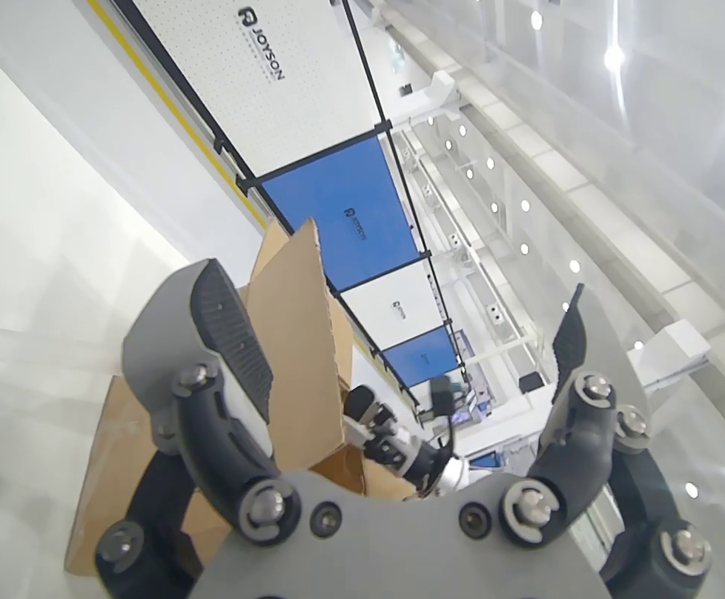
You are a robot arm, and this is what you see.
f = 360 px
Estimate the distance between the camera and point x=500, y=435. Tell me briefly. 586 cm.
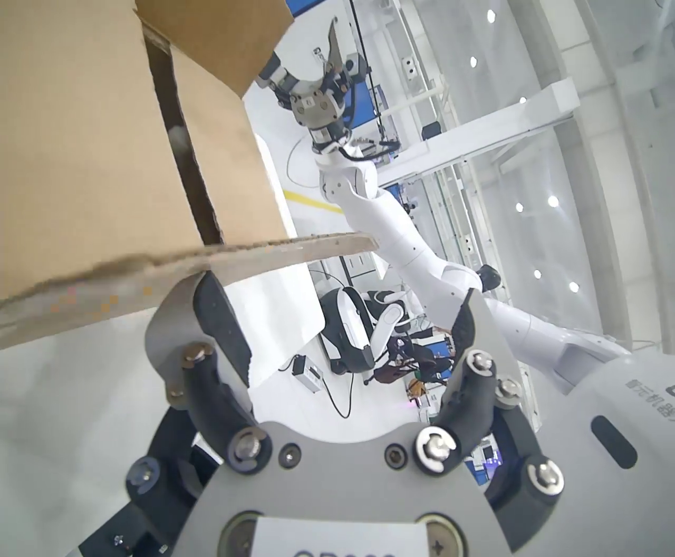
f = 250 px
Estimate the distance between the camera and point x=436, y=63. Tell me briefly. 496 cm.
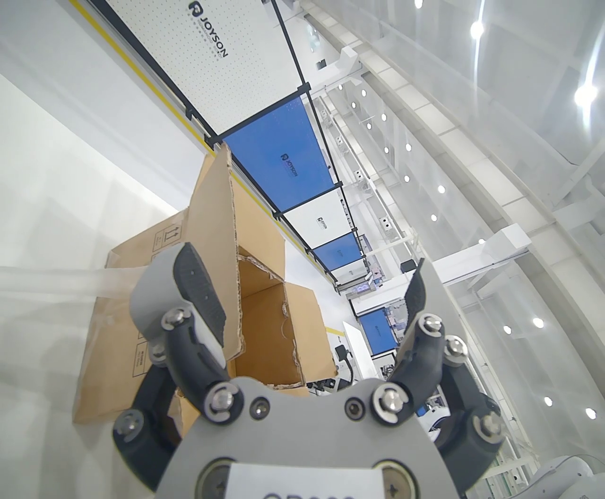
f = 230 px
Estimate the distance between the camera and point x=291, y=159. Tell me briefly. 281 cm.
